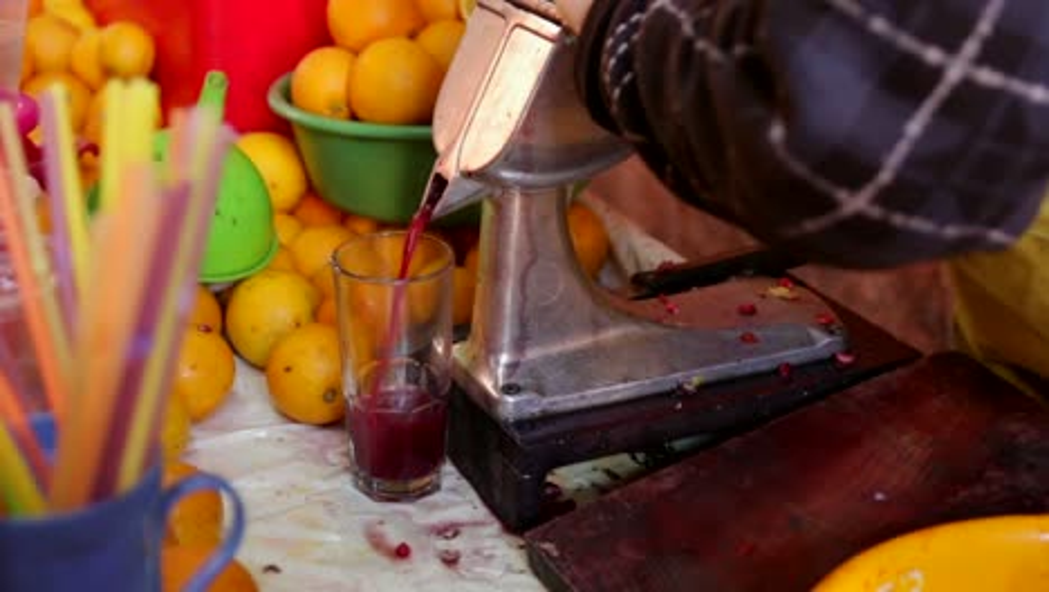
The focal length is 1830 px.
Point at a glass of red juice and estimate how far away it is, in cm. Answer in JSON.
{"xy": [395, 359], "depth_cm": 110.9}
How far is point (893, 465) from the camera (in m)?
1.068
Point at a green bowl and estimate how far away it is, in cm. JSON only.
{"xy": [364, 162], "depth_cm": 128.7}
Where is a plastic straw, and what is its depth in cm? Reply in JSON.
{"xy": [182, 274], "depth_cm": 72.5}
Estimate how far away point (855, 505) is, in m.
1.034
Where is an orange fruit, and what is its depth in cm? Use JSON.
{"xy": [308, 375], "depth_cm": 115.4}
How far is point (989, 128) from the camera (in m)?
0.766
